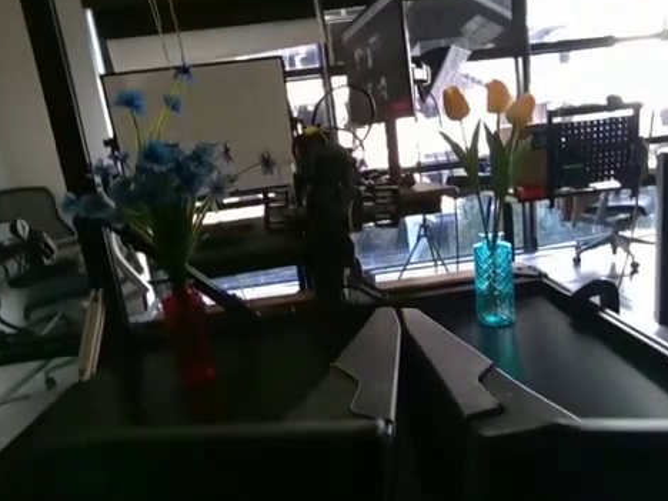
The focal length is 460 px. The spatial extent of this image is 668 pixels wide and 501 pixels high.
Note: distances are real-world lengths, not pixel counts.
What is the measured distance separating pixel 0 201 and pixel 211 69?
167.1cm

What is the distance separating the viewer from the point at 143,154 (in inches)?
20.17

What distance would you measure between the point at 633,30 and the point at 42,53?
4.519 meters

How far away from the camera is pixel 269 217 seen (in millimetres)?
615

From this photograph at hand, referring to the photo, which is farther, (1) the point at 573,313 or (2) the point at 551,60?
(2) the point at 551,60

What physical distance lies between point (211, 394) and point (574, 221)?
3687mm

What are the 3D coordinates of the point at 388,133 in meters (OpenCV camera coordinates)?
(0.164, -0.345, 1.361)

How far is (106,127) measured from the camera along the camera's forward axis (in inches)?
130.78

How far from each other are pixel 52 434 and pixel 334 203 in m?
0.420

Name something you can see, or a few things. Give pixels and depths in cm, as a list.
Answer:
- red vase (193, 334): 61.9 cm

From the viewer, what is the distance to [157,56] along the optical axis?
11.713 ft

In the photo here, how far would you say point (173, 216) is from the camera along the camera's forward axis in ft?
1.838

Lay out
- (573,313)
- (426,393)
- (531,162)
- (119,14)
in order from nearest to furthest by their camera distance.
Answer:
(426,393) < (573,313) < (531,162) < (119,14)

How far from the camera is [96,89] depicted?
3316 millimetres

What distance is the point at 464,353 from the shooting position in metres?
0.079

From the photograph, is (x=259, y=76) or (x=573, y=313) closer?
(x=573, y=313)

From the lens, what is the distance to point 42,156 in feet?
10.810

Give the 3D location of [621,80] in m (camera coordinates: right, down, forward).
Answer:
(2.435, -1.438, 3.752)
